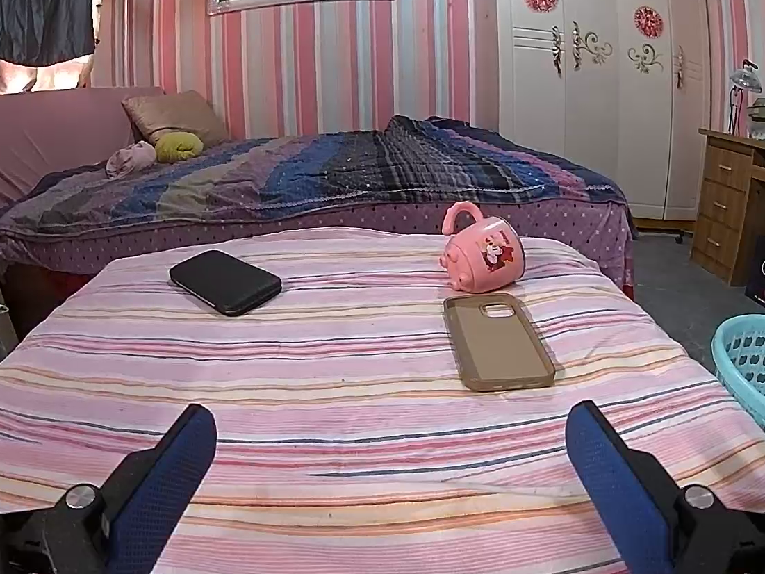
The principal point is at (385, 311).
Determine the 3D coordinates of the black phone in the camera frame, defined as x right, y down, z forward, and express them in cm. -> (-18.8, -0.7, 47.5)
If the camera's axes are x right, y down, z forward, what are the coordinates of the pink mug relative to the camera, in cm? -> (9.9, -3.3, 44.0)
